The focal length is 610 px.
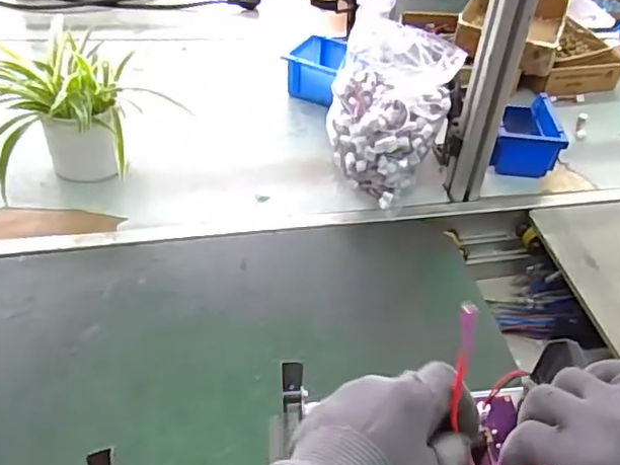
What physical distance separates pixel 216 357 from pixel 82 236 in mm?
235

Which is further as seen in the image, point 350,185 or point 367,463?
point 350,185

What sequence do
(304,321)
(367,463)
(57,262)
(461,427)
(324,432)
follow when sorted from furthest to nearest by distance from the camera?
(57,262) > (304,321) > (461,427) > (324,432) > (367,463)

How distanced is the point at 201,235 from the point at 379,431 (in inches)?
19.32

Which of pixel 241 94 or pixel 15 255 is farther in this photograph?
pixel 241 94

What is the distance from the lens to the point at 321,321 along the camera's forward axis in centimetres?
65.1

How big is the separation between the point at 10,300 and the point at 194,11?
75.3 centimetres

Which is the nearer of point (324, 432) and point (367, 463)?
point (367, 463)

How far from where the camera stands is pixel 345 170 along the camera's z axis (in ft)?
2.638

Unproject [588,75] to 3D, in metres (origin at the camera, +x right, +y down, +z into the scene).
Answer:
(0.503, -0.284, 1.035)

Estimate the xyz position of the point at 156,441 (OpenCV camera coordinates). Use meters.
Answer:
(-0.134, 0.185, 0.567)

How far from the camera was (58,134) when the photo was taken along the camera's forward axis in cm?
77.4

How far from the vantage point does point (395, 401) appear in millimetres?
305

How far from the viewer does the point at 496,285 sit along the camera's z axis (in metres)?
0.822

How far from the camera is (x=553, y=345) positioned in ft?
1.363

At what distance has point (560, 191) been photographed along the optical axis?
838 mm

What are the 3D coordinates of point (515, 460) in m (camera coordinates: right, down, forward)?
(0.113, 0.125, 0.327)

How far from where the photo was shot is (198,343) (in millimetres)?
638

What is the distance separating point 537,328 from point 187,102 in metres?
0.602

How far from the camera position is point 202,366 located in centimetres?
62.2

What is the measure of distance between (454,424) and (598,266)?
49.5cm

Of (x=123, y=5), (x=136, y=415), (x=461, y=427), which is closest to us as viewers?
(x=461, y=427)

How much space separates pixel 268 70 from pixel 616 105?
0.609 m
